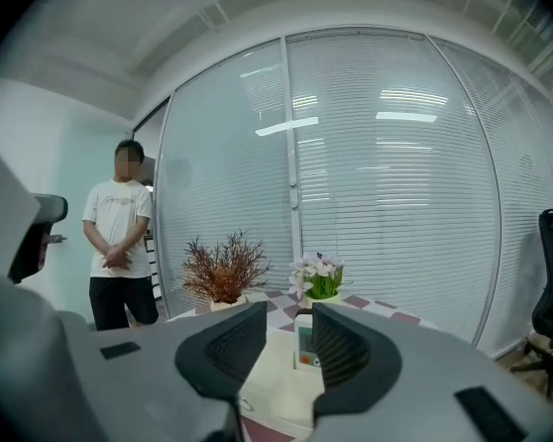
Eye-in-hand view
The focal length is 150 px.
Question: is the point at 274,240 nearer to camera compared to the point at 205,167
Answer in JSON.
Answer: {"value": true}

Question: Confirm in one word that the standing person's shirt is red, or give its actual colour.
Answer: White

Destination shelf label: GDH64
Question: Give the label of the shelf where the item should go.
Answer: Shelf GDH64

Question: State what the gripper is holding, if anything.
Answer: The gripper's jaws are open and don't appear to be holding anything.

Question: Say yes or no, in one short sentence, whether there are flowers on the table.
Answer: Yes, there are flowers on the table.

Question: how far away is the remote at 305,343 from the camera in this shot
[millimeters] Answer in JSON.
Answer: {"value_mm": 151}

